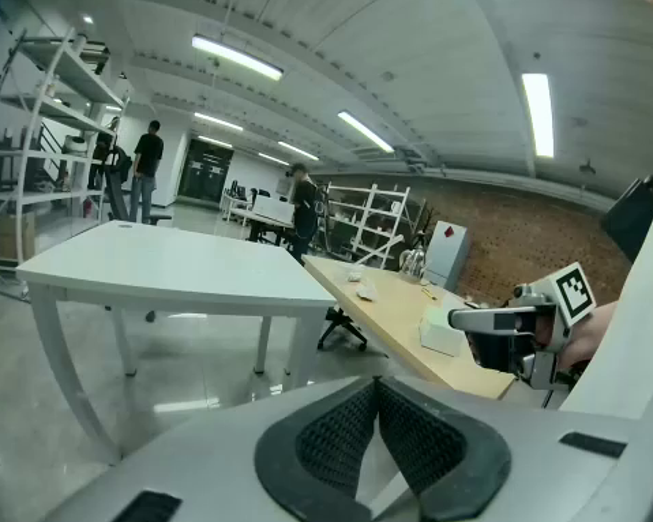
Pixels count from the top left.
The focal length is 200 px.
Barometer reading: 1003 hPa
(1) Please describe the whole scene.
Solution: This is a large indoor workspace with a shiny floor, white and wood-topped tables, and shelving racks. Dark gripper fingers are at the bottom, and a hand holds a device with a square marker on the right. A few people are standing in the background under long ceiling lights.
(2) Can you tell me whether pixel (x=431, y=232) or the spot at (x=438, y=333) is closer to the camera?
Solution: The spot at (x=438, y=333), it seems.
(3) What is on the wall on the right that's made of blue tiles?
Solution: The wall is brown brick, not blue tile.
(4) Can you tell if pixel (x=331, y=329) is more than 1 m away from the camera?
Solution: Yes.
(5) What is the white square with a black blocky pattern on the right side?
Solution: It is a printed square marker attached to a device held in someone's hand.
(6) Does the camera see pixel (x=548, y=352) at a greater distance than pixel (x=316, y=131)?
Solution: No.
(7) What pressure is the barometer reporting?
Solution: 1003 hPa
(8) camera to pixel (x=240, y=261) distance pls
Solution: Pixel (x=240, y=261) sits about 0.70 m away.
